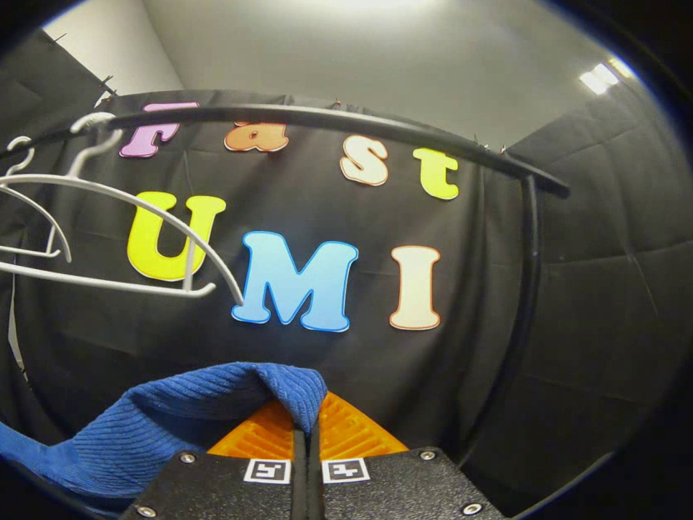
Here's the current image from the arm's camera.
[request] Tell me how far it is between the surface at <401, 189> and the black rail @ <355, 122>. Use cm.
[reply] 78.8 centimeters
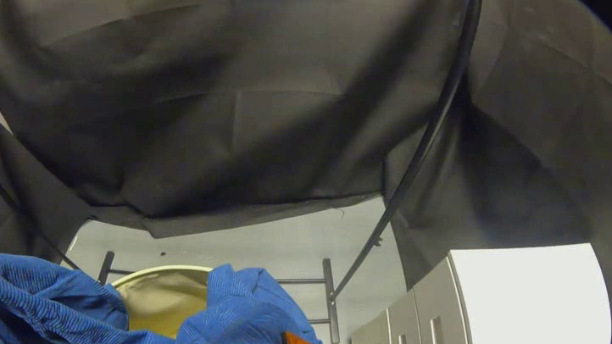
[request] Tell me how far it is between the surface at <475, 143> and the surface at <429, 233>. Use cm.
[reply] 48.6 centimeters
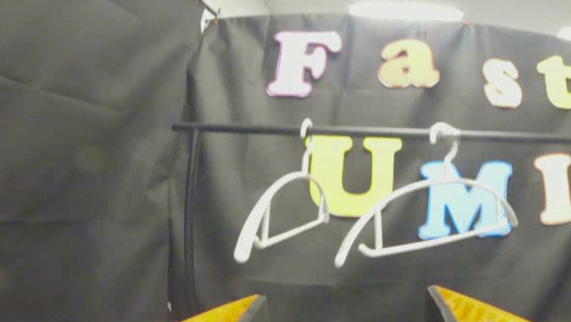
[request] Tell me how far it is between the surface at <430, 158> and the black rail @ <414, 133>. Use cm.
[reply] 61.7 centimeters
